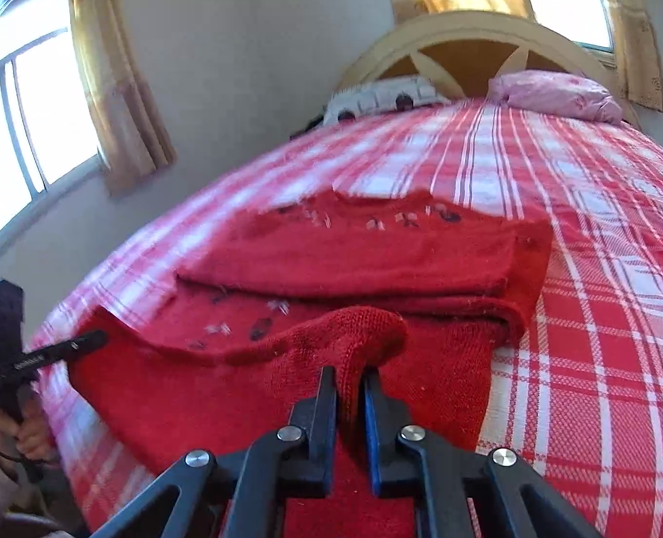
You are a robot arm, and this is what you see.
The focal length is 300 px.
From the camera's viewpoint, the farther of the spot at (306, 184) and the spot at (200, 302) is the spot at (306, 184).
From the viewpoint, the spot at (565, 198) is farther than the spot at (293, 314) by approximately 49 mm.
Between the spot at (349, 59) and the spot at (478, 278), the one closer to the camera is the spot at (478, 278).
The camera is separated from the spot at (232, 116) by 1750 mm.
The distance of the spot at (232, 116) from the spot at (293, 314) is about 1941 mm.
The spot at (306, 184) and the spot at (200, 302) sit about 329 mm from each other.
